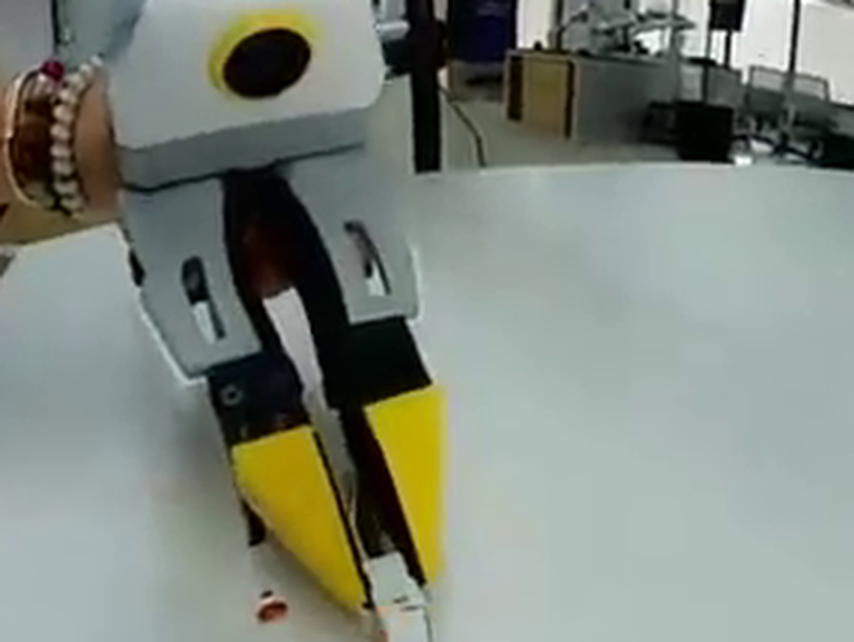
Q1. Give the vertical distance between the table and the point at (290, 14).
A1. 0.155 meters

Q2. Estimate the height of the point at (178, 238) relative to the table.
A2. 0.096 meters

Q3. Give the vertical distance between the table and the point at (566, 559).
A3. 0.000 meters

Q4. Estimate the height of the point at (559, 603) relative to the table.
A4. 0.000 meters

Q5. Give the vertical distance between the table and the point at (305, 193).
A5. 0.101 meters

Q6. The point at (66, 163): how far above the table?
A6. 0.116 meters

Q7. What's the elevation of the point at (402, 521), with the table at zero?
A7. 0.033 meters

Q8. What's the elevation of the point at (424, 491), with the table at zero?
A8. 0.038 meters

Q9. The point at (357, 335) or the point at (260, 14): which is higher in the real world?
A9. the point at (260, 14)

